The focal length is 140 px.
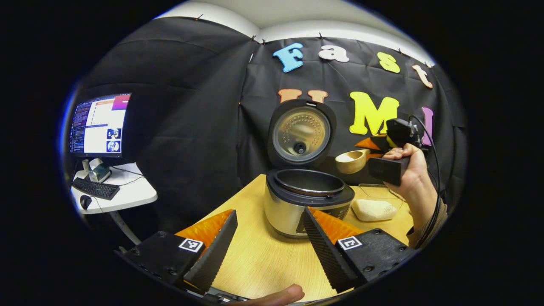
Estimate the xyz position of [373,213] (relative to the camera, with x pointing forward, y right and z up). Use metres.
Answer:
(0.291, 0.319, -0.212)

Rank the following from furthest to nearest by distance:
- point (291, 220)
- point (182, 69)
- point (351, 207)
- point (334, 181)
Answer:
point (182, 69), point (351, 207), point (334, 181), point (291, 220)

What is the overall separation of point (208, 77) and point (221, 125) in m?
0.365

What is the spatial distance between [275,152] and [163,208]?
75.4cm

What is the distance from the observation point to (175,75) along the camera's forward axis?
18.71 inches

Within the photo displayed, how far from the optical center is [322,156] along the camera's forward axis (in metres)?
0.417

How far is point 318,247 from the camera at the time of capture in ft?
0.265

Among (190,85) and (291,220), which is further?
(190,85)

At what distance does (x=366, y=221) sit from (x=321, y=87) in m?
0.808

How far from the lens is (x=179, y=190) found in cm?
61.7

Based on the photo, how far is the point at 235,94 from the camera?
795 mm

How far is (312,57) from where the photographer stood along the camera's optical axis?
67.9cm

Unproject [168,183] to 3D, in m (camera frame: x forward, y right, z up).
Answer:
(0.568, -0.564, -0.184)

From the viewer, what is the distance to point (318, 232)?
87mm

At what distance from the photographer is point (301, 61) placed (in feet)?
2.339

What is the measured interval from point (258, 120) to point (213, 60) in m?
0.586

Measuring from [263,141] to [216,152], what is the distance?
0.974 feet

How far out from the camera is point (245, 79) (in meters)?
0.827

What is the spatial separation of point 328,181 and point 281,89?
72.7 cm

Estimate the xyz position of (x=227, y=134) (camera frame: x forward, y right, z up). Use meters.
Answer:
(0.805, -0.277, 0.142)

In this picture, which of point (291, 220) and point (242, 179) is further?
point (242, 179)

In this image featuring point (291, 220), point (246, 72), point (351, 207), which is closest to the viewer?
point (291, 220)

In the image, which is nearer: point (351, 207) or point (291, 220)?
point (291, 220)
